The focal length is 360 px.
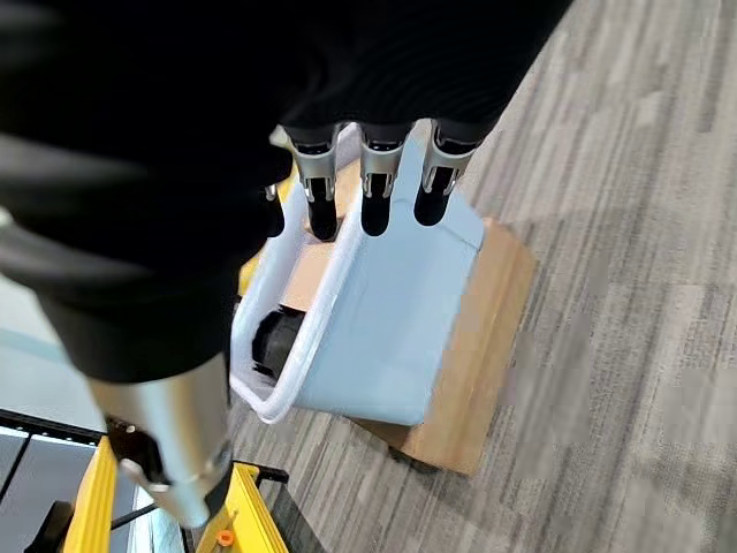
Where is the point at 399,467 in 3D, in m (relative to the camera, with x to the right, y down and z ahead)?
(0.099, 0.358, 0.753)

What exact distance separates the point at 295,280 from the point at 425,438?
368mm

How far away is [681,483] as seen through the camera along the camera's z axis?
40.1cm

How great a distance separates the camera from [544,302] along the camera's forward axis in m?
0.623

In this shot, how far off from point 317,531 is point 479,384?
1.989ft

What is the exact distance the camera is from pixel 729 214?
0.479m

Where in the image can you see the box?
(392, 323)

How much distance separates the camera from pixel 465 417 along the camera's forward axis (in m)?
0.573

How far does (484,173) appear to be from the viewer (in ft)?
2.951

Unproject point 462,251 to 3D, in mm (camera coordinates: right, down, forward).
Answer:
(171, -65, 558)

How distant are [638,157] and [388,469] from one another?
0.747 meters

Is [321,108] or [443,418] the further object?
[443,418]

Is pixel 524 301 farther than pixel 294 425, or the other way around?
pixel 294 425

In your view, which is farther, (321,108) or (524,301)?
(524,301)

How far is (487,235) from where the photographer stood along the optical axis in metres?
0.599

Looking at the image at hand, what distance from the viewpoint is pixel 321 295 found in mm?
393

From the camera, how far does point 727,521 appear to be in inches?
14.10

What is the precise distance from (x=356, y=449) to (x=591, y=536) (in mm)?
525
